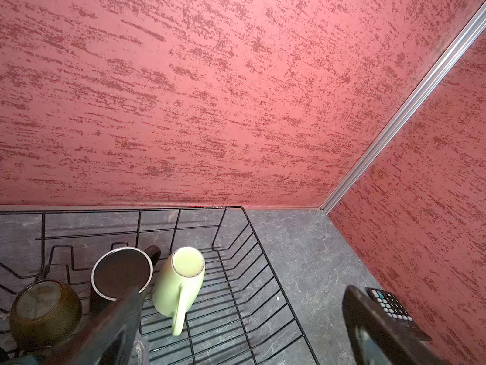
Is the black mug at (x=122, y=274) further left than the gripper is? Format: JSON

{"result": true}

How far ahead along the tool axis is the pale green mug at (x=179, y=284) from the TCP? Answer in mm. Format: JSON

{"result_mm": 158}

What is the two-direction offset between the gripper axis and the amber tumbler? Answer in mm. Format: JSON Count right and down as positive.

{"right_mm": -240, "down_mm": 156}

